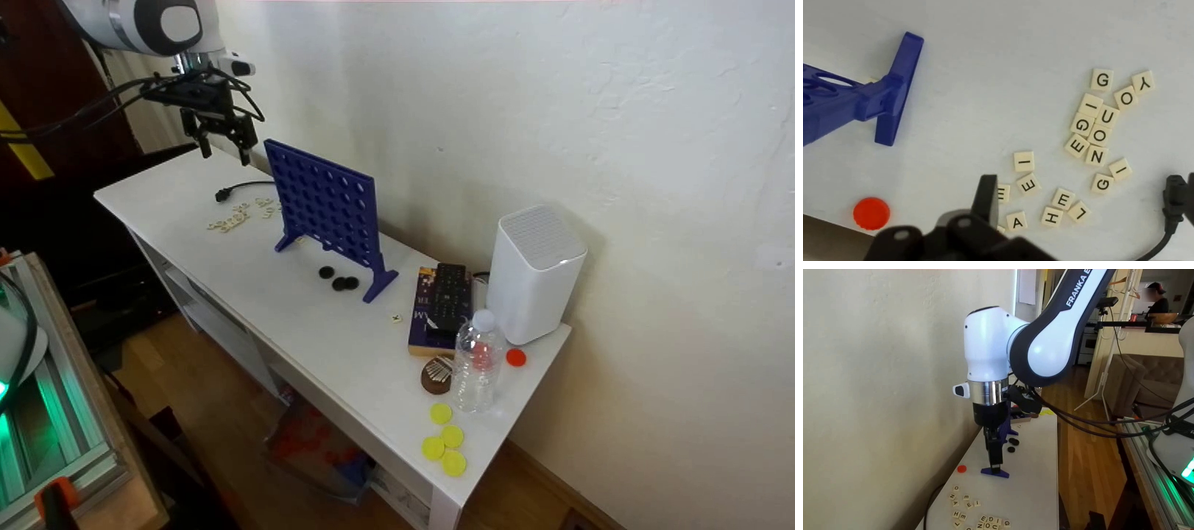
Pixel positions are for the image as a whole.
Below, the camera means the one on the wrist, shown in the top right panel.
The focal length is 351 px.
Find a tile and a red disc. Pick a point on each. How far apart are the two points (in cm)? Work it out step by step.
Tile: pixel (1017, 222), depth ≈ 35.0 cm
Red disc: pixel (872, 214), depth ≈ 33.5 cm
Gap in the image plane ≈ 13.8 cm
Depth gap = 35.0 - 33.5 = 1.5 cm
Straight-line distance = sqrt(gap in the image plane^2 + depth gap^2) = sqrt(13.8^2 + 1.5^2) = 13.9 cm
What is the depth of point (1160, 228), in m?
0.366
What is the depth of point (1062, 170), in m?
0.340
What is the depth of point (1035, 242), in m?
0.360
